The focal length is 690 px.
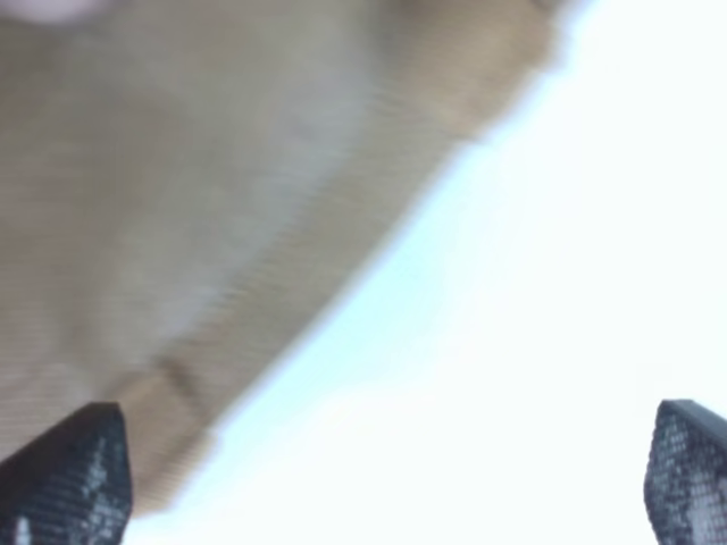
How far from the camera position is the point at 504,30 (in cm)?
22.9

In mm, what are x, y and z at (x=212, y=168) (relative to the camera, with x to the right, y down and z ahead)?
(-55, -38, 248)

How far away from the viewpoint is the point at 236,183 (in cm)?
24.8

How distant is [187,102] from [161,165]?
0.079 feet

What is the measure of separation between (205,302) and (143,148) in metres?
0.059

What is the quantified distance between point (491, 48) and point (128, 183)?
13.5 centimetres

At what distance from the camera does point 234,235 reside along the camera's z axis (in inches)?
9.85

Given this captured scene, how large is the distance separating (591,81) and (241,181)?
0.405 ft

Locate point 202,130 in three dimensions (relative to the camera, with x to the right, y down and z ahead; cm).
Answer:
(-5.8, -5.1, 24.6)

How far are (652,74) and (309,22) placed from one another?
0.115m

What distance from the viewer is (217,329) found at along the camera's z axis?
25.5cm

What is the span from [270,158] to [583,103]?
10.7 centimetres

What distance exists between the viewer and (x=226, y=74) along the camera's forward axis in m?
0.243

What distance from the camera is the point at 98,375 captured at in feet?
0.855

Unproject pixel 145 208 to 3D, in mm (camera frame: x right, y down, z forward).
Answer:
(-79, -24, 251)

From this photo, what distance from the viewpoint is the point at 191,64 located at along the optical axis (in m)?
0.243

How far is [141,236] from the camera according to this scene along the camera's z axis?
9.95 inches

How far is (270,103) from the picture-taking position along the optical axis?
243mm
